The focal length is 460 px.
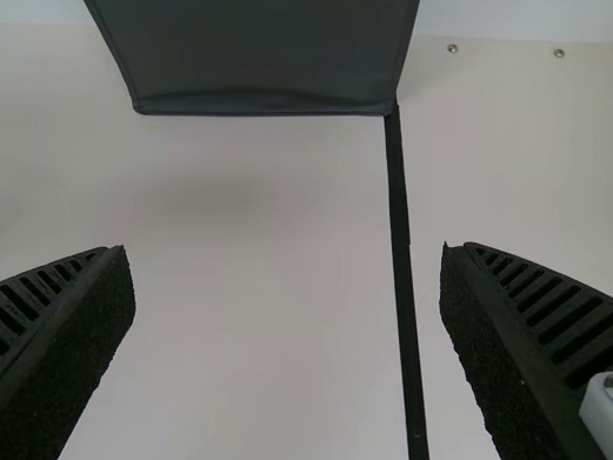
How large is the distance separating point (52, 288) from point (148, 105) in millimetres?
466

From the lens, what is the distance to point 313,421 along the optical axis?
0.398m

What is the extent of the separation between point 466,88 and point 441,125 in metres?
0.068

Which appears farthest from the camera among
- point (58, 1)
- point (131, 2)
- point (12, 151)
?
point (58, 1)

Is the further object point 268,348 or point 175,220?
point 175,220

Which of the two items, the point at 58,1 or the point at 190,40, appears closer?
the point at 190,40

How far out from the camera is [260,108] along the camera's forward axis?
1.707 feet

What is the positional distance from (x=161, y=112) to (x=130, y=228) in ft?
0.466

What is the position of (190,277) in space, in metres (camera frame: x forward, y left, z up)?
(0.450, 0.112, -0.045)

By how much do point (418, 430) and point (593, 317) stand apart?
1.174 ft

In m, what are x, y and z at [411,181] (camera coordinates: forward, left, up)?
(0.500, -0.114, 0.052)

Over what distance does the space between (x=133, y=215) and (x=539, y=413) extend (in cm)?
46.2

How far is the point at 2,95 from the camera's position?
53.7 cm

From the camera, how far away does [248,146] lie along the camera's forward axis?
1.686ft

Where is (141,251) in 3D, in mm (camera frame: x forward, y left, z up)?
(460, 162, -21)

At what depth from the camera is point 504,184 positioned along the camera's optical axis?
19.77 inches

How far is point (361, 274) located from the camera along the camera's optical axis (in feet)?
1.492

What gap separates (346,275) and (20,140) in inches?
15.18

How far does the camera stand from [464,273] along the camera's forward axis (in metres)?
0.099

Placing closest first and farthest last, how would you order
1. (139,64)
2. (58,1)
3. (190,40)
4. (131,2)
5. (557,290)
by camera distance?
(557,290) < (131,2) < (190,40) < (139,64) < (58,1)

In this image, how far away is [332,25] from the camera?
0.413 m

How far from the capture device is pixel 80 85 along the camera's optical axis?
1.788 feet

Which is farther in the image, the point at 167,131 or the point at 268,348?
the point at 167,131
